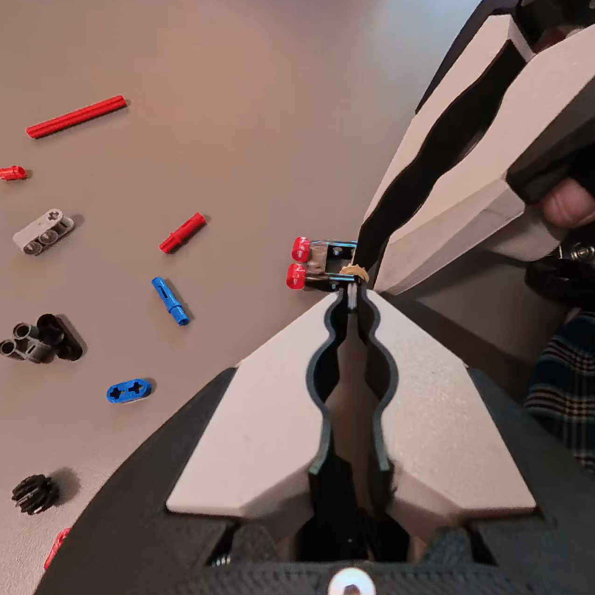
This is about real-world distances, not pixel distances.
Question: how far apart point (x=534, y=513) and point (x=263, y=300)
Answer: 13.2cm

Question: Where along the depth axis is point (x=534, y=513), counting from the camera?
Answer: 5.4cm

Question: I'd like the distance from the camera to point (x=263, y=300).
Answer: 17.1cm

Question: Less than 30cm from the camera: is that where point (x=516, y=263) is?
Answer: yes

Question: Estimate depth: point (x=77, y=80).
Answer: 23.1cm

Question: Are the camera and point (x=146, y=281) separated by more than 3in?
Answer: yes

